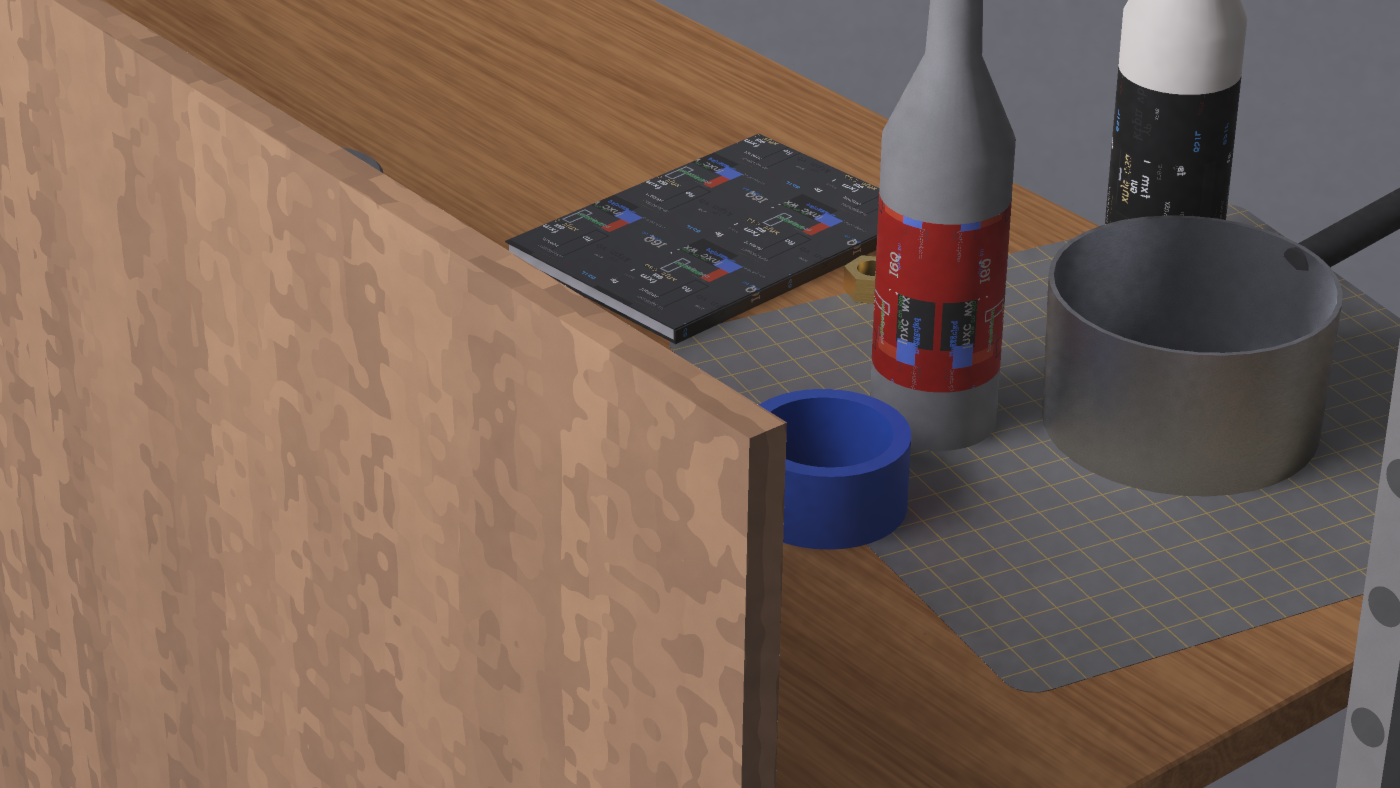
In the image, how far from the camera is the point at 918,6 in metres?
3.995

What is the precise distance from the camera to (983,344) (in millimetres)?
1857

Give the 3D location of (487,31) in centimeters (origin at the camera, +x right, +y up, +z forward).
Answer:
(-15.9, 27.0, 239.2)

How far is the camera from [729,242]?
208.3cm

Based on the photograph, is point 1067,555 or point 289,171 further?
point 1067,555

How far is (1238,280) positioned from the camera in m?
1.947

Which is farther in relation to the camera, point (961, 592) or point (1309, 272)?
point (1309, 272)

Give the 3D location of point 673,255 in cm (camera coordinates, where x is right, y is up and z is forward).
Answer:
(-1.7, 8.9, 206.7)

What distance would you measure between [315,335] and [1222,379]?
54.0 centimetres

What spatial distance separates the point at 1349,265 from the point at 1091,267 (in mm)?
1558

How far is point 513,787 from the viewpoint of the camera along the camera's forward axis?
1547 mm

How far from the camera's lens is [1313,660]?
1707 millimetres

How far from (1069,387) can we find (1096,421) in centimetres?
2.7

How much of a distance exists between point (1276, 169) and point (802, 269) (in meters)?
1.678

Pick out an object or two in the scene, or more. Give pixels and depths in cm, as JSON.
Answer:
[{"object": "book", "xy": [709, 237], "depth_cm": 208.9}]

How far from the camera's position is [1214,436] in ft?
5.981

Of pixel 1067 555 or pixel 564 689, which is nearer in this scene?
pixel 564 689

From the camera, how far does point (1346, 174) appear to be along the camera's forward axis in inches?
142.03
